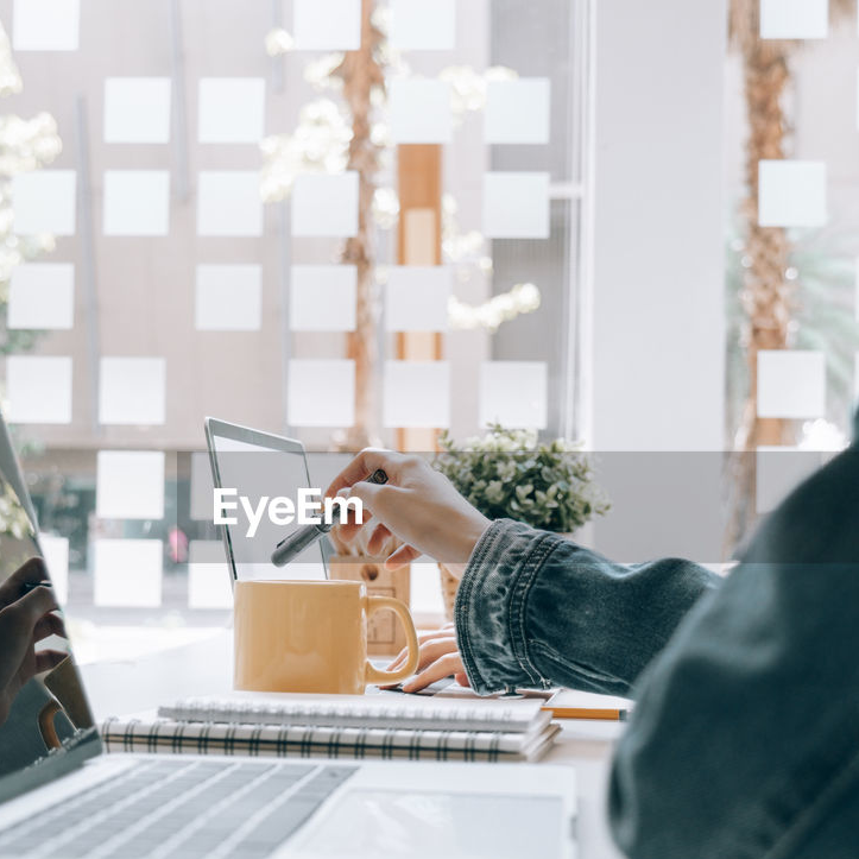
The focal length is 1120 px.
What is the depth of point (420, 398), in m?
2.033
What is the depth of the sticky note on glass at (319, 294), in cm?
204.1
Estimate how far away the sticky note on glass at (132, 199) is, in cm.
207.8
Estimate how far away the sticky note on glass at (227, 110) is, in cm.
204.9
